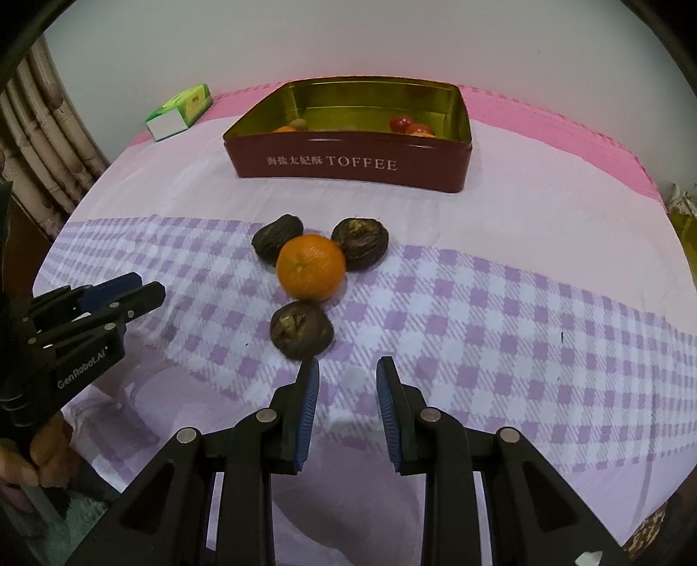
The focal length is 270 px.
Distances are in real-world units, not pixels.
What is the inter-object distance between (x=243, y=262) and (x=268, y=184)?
0.308 ft

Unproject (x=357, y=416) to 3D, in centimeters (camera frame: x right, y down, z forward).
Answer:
(0.6, 6.7, 13.8)

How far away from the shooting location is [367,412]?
0.455ft

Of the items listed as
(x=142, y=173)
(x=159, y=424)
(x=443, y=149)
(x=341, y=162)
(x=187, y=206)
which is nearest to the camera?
(x=159, y=424)

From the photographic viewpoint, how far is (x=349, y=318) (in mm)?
167

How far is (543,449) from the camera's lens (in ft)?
0.364

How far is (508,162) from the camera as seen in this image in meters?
0.232

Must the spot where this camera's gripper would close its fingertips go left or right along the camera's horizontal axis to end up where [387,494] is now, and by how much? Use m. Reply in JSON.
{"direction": "right", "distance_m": 0.020}

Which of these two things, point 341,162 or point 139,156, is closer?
point 341,162

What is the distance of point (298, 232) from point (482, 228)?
142 mm

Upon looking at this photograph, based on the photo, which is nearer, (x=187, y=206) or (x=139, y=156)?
(x=187, y=206)

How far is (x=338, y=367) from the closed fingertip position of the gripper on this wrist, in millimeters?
25

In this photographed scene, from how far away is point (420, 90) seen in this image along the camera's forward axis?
26.4cm

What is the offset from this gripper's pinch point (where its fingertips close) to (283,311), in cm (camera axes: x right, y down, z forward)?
(-3.7, -2.8, 2.1)

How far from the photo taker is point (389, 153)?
0.194 m

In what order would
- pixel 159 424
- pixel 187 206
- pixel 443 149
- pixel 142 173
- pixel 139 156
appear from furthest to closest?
1. pixel 139 156
2. pixel 142 173
3. pixel 187 206
4. pixel 443 149
5. pixel 159 424

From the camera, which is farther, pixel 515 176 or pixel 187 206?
pixel 187 206

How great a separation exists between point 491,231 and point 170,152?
18.95 inches

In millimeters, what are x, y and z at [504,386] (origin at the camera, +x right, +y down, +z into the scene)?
(94, 54, 135)

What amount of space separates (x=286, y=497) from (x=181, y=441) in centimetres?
9.1

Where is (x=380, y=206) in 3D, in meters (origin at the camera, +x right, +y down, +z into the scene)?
(0.027, -0.072, 0.210)

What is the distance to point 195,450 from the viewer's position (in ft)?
0.193

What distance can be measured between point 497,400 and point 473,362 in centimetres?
2.8

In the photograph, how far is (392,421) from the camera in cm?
8.3

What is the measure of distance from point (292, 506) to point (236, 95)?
67.1 cm

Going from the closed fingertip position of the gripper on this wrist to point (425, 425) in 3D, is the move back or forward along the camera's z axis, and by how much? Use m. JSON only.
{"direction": "back", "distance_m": 0.056}

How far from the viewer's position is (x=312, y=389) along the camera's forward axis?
0.102 meters
